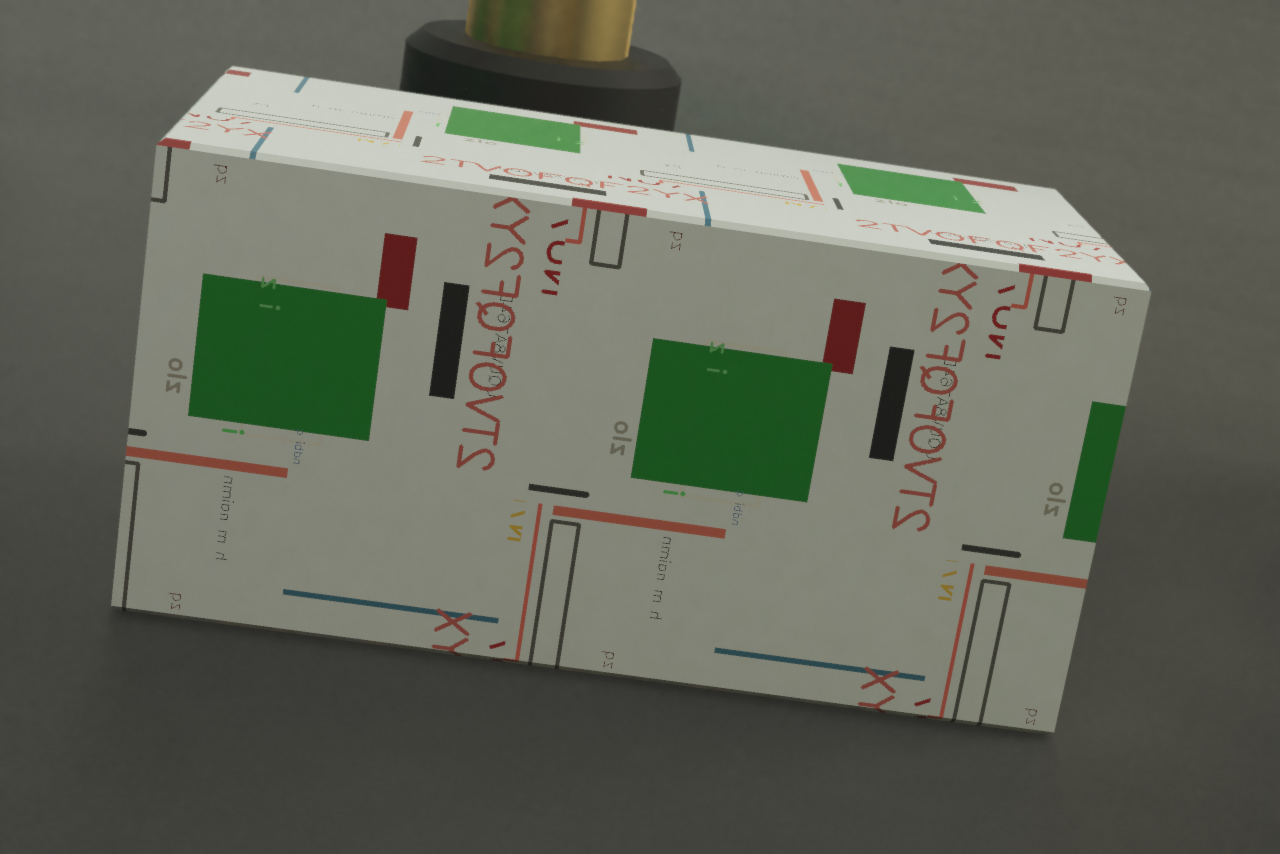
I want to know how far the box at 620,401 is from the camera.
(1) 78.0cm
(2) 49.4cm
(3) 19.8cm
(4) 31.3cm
4
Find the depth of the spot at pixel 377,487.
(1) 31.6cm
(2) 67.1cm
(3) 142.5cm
1
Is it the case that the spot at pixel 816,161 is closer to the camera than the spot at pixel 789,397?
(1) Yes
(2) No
2
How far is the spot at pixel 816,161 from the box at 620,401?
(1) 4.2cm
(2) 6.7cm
2
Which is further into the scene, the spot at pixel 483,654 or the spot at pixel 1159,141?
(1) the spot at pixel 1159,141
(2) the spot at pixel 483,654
1
